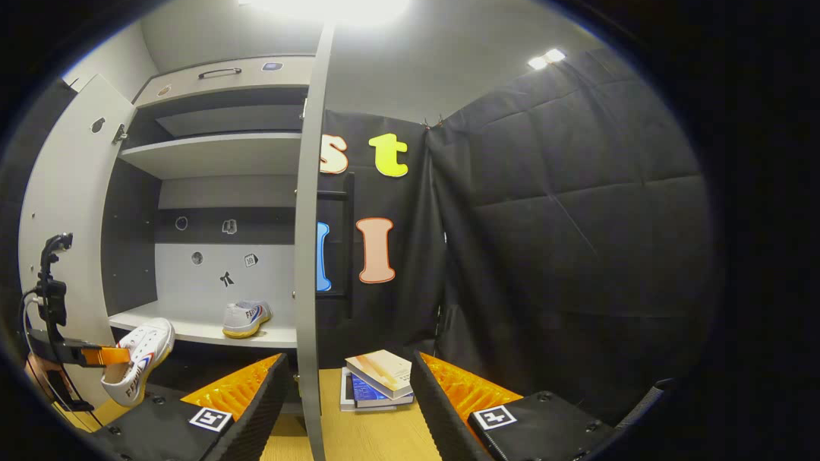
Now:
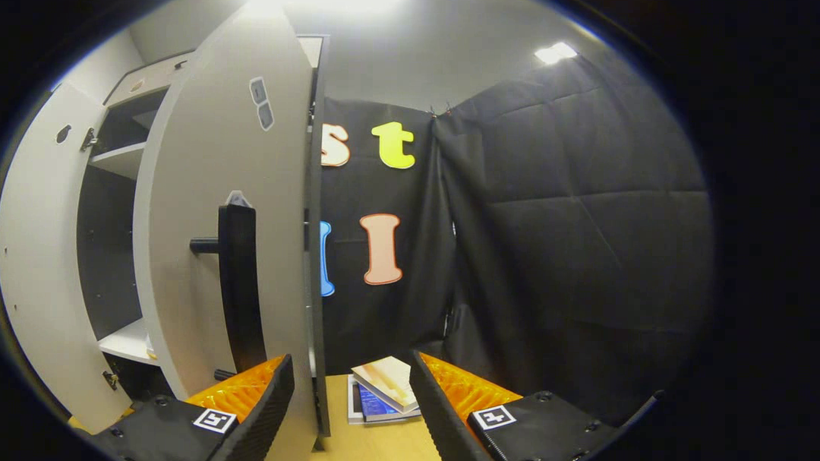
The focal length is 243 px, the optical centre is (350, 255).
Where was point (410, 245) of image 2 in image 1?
[403, 247]
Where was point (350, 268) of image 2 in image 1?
[346, 267]
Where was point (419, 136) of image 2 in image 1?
[413, 147]
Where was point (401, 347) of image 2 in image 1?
[395, 343]
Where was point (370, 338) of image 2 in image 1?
[364, 332]
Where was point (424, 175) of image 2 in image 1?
[418, 183]
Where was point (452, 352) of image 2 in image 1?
[444, 348]
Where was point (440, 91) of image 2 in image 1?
[434, 104]
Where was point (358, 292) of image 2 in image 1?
[354, 290]
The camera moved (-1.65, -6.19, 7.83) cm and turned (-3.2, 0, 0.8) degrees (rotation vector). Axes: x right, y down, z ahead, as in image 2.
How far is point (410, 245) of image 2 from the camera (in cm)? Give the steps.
Same point in image 1: (403, 247)
Lens distortion: small
With the camera's turn undone = (403, 247) rotated by (3.2, 0, -0.8) degrees = (403, 233)
Shift in y = 233 - 245 = -12 px
Pixels from centre = 233 - 255 = -22 px
Depth = (focal length × move down - pixels from centre × move ahead) / shift = (243 × (-6.19) - (-22) × 7.83) / (-12) = (-1504.17 - (-172.26)) / (-12) = -1331.91 / (-12) = 111.0 cm
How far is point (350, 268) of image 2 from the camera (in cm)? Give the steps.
Same point in image 1: (346, 267)
Lens distortion: small
With the camera's turn undone = (346, 267) rotated by (3.2, 0, -0.8) degrees = (346, 253)
Shift in y = 253 - 268 = -15 px
Pixels from centre = 253 - 255 = -2 px
Depth = (focal length × move down - pixels from centre × move ahead) / shift = (243 × (-6.19) - (-2) × 7.83) / (-15) = (-1504.17 - (-15.66)) / (-15) = -1488.51 / (-15) = 99.2 cm
